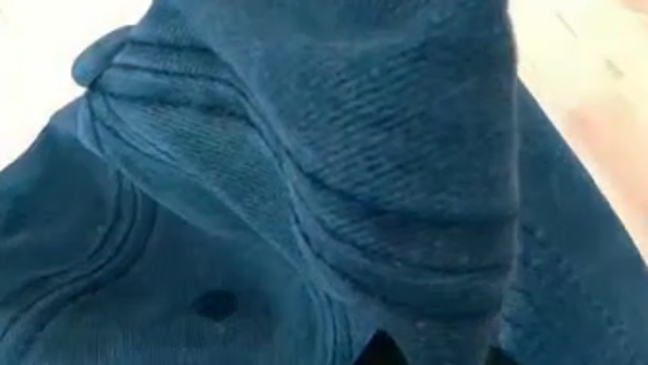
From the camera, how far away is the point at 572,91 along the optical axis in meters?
0.250

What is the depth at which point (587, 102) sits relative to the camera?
248mm

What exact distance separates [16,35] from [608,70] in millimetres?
267

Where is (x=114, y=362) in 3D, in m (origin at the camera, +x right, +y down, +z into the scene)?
(-0.046, 0.040, 0.137)

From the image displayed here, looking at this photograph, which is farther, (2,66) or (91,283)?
(2,66)

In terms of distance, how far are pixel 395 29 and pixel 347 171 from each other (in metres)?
0.020

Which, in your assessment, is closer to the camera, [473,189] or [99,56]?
[473,189]

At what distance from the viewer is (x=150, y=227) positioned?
0.152 m

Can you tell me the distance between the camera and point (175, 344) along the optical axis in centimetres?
13.9

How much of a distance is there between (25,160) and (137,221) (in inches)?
1.35

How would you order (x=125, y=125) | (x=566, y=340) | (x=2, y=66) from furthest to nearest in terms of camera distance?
(x=2, y=66) > (x=125, y=125) > (x=566, y=340)

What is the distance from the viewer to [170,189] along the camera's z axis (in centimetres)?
14.2

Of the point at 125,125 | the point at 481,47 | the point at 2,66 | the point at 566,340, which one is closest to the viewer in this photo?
the point at 481,47

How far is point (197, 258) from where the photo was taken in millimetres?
147

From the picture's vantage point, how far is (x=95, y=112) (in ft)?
0.476

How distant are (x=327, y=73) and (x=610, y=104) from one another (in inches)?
7.71

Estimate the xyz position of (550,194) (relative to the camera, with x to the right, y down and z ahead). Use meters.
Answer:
(0.045, 0.002, 0.120)

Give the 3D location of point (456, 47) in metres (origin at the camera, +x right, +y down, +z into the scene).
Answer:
(0.017, -0.017, 0.081)

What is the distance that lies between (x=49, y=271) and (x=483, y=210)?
0.354 ft

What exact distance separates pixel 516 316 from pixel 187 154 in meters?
0.073

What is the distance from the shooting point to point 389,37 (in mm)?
84

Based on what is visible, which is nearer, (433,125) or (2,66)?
(433,125)

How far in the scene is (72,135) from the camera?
15.8 cm
